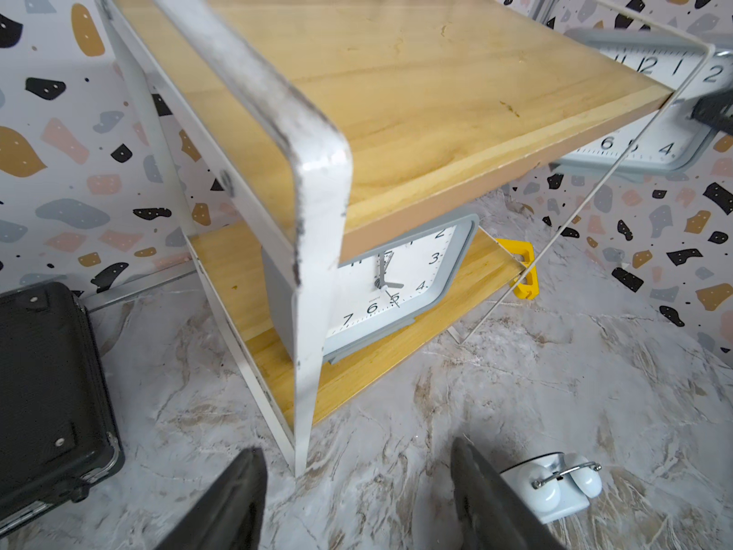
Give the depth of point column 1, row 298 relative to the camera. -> 12.3in
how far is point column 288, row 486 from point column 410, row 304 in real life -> 8.9in
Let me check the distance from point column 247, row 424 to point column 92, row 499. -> 5.7in
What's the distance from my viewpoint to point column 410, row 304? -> 10.2in
